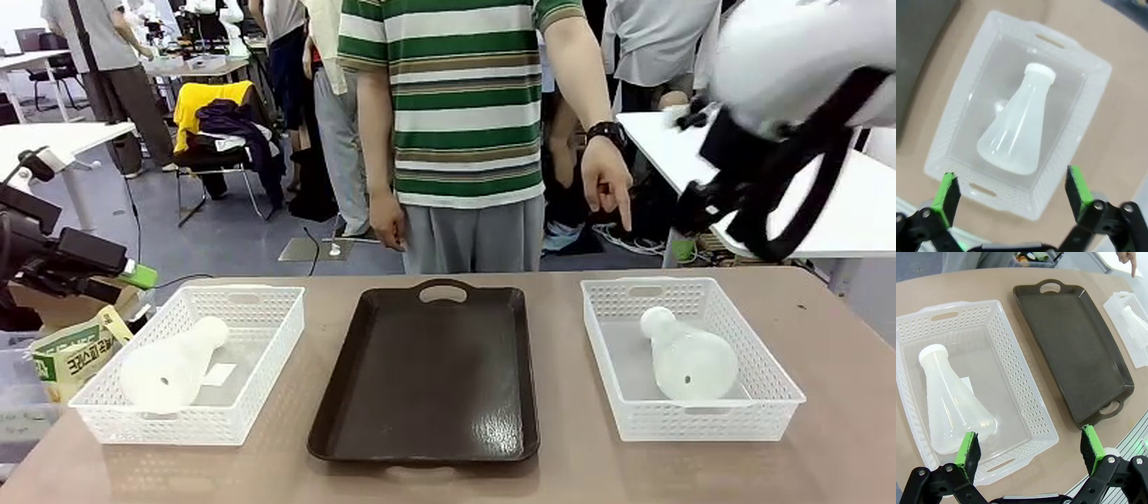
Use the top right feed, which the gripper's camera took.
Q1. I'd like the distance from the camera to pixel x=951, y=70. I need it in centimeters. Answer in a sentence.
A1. The distance from the camera to pixel x=951, y=70 is 34.0 cm.

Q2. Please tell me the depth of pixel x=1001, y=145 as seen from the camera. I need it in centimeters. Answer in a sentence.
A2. Relative to the camera, pixel x=1001, y=145 sits at a depth of 27.9 cm.

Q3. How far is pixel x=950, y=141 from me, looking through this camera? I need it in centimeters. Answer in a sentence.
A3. The distance from the camera to pixel x=950, y=141 comes out to 35.2 cm.

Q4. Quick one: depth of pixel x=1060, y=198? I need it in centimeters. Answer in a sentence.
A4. The depth of pixel x=1060, y=198 is 38.1 cm.

